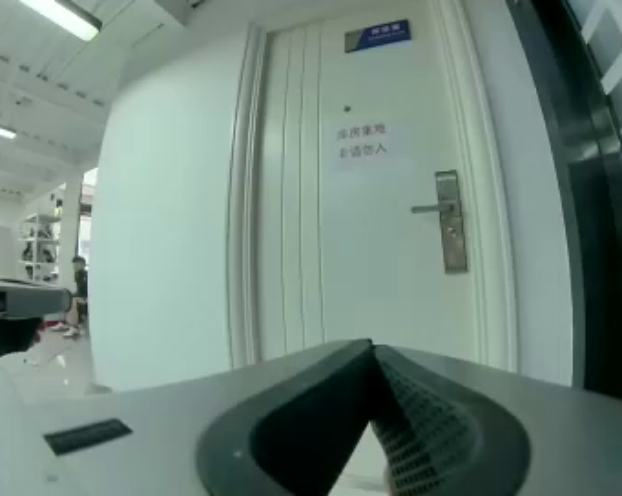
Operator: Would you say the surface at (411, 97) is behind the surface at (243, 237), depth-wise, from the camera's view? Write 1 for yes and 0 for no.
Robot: 0
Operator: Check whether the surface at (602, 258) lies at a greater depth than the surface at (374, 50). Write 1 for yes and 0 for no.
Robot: 0
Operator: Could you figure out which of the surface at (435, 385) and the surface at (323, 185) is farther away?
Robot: the surface at (323, 185)
